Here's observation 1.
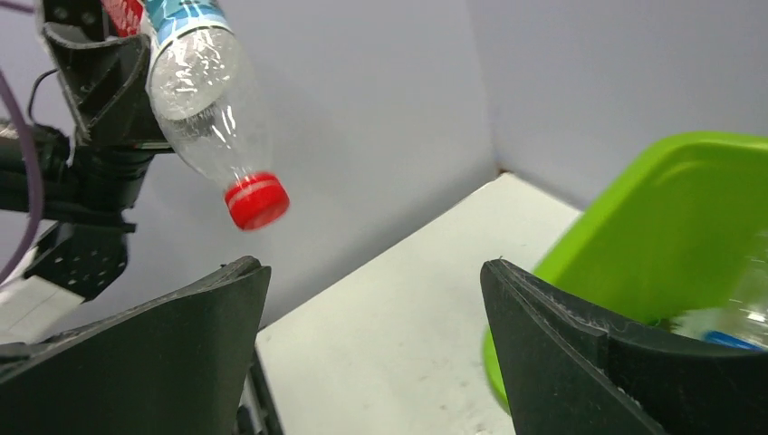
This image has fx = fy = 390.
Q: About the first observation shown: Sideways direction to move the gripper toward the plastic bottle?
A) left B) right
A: A
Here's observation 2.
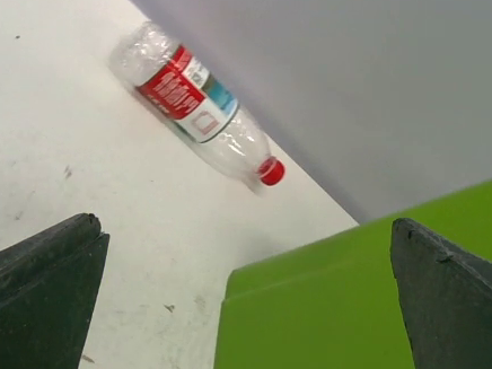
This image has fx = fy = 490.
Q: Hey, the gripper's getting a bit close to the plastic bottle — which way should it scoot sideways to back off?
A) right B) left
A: A
